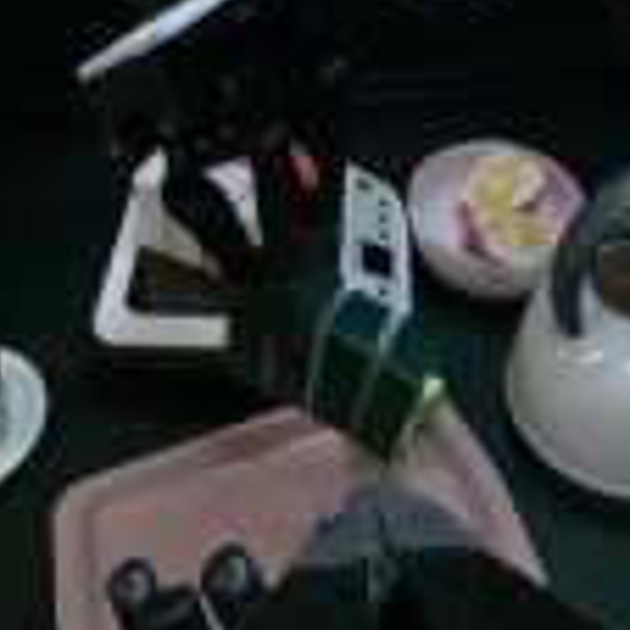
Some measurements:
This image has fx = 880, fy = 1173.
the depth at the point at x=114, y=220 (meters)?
Approx. 0.617 meters.
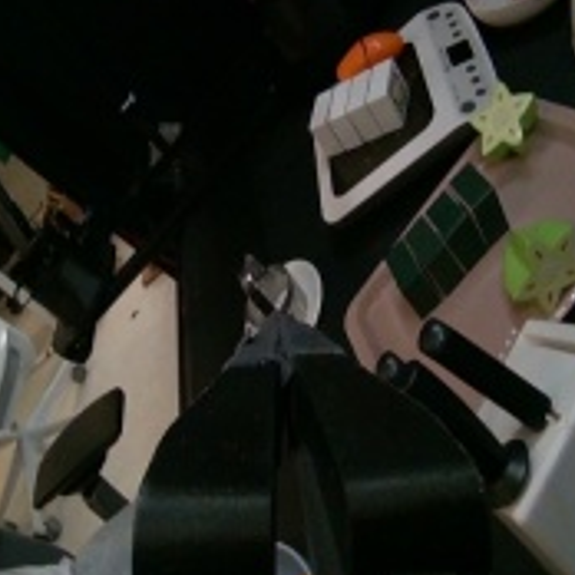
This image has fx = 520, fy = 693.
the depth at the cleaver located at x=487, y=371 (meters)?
Approx. 0.202 meters.
